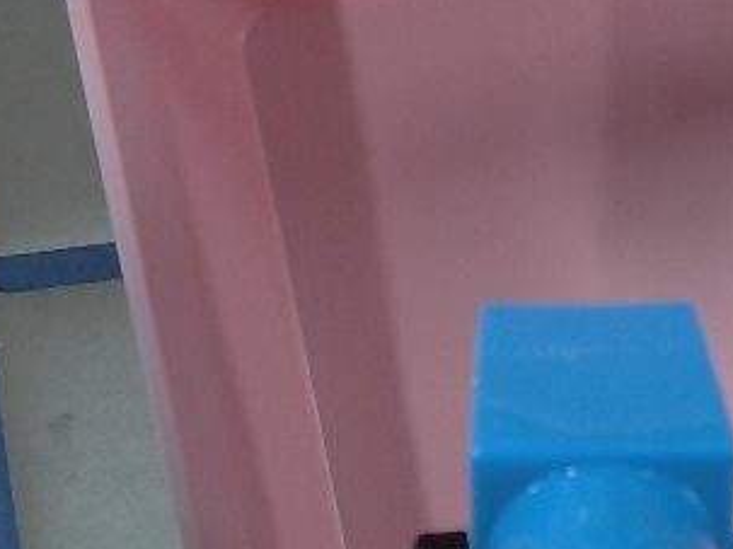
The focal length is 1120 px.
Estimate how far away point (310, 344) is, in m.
0.307
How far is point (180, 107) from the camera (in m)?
0.246
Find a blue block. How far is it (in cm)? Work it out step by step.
Location: (601, 446)
Endpoints: (472, 530), (731, 530)
Apparent span = 731 − 472 = 259 px
True span ≈ 3.1 cm
Distance = focal length × true span / apparent span = 1120 × 3.1 / 259 = 13.4 cm
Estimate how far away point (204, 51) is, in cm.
27.5
